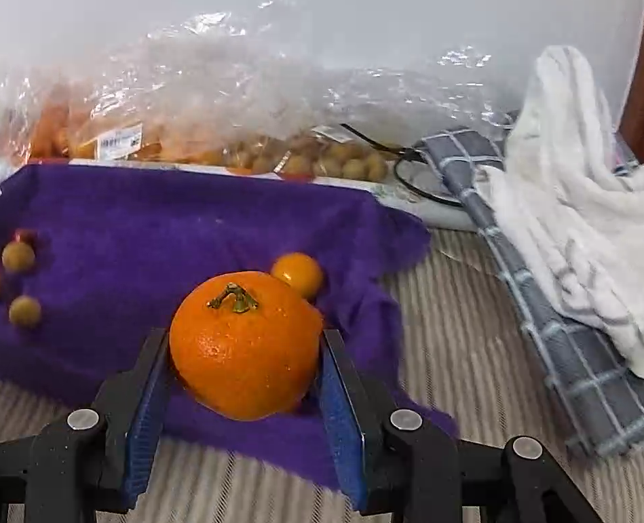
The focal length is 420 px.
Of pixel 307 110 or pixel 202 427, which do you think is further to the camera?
pixel 307 110

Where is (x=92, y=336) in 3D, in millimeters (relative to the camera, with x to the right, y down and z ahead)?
(-148, 52, 243)

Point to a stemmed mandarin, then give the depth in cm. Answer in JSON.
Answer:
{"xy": [245, 346], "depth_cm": 10.1}

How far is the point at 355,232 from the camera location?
310mm

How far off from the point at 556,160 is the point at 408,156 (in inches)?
6.55

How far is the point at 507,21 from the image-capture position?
37.7 centimetres

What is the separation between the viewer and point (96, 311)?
258mm

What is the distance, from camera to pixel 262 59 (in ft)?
1.211

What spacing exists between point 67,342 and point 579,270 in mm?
343

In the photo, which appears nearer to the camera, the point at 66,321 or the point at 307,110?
the point at 66,321

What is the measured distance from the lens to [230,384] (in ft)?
0.327

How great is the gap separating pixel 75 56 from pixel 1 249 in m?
0.274

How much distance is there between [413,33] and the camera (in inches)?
15.50

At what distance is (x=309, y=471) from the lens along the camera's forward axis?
19.7 centimetres

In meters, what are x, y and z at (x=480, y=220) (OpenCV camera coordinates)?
(0.122, -0.029, 0.302)

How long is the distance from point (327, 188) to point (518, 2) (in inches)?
12.35

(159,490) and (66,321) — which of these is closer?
(159,490)

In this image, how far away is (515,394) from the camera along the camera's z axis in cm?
24.5
